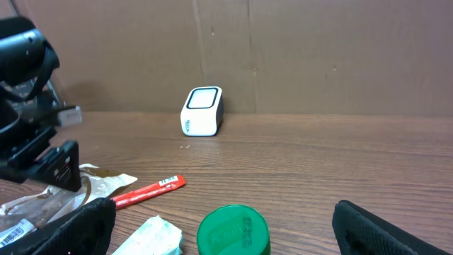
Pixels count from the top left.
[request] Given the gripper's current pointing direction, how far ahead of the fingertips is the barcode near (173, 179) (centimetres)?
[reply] 26.5 centimetres
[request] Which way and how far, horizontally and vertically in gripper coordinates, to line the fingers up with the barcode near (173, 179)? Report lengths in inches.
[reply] left by 3.7 inches, then down by 7.4 inches
